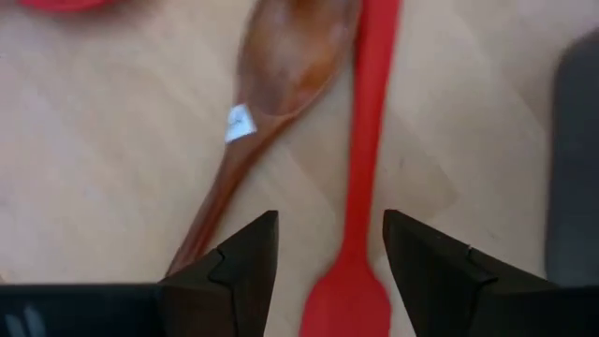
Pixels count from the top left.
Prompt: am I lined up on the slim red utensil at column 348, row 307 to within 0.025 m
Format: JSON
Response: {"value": false}

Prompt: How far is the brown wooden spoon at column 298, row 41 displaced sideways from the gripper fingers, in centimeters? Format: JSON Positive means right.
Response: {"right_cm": -1.2}

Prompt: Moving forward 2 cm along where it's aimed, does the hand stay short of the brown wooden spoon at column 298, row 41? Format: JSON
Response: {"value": true}

